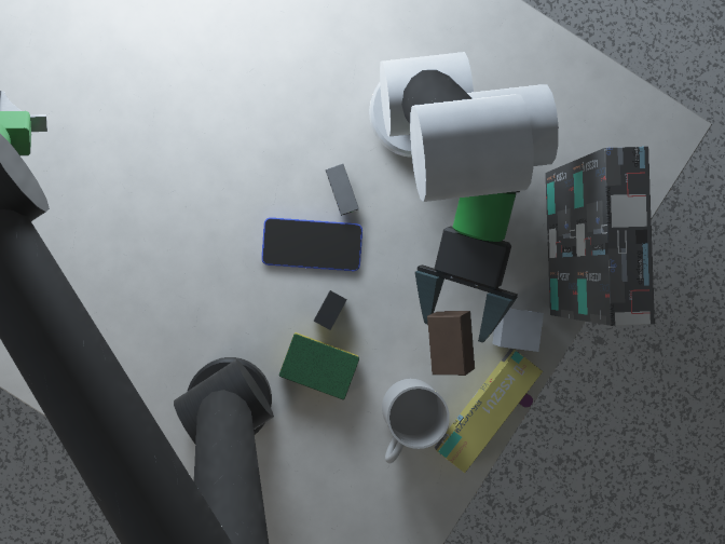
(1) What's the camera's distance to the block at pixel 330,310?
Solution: 1.31 meters.
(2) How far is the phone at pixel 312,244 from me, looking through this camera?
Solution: 1.34 meters.
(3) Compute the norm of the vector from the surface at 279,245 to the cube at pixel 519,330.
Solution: 0.36 meters.
